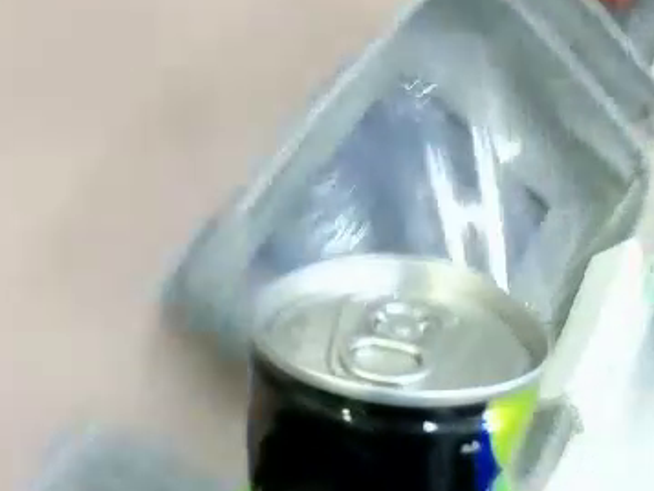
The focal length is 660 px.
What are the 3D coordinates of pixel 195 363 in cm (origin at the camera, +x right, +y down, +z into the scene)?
(-8.0, 7.1, 39.2)

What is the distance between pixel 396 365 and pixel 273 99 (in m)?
0.376

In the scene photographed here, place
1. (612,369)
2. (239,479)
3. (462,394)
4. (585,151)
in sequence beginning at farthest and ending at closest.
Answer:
(585,151) → (612,369) → (239,479) → (462,394)

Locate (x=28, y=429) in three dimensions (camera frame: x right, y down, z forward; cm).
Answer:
(-17.5, 10.4, 34.9)

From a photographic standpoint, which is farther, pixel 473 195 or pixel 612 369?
pixel 473 195

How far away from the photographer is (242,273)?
41.0cm

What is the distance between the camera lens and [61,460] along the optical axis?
13.78 inches

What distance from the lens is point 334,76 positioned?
1.599 feet

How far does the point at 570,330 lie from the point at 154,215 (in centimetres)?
27.7

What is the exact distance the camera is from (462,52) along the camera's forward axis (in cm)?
46.3

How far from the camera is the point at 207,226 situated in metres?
0.421

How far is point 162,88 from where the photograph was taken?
1.444 ft

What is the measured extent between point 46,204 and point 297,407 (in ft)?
1.089

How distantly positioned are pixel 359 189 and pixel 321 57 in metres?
0.111

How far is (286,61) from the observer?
18.87 inches

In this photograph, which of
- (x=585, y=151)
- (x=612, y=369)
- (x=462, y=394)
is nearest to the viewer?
(x=462, y=394)

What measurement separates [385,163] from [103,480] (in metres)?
0.286

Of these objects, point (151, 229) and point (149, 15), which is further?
point (149, 15)

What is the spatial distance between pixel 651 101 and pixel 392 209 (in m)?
0.246

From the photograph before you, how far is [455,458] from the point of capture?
0.355ft

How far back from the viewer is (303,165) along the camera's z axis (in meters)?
0.436

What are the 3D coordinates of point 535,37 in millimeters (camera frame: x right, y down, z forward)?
(142, -146, 429)
